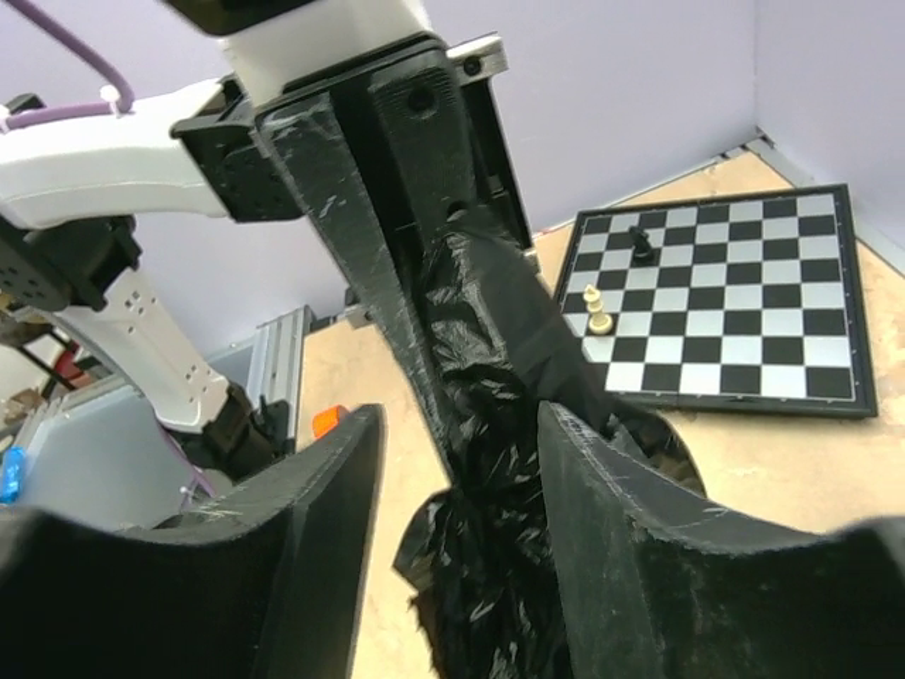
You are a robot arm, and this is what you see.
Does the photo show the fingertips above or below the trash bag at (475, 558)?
above
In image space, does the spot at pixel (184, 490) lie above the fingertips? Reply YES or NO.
NO
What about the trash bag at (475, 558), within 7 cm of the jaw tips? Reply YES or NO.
YES
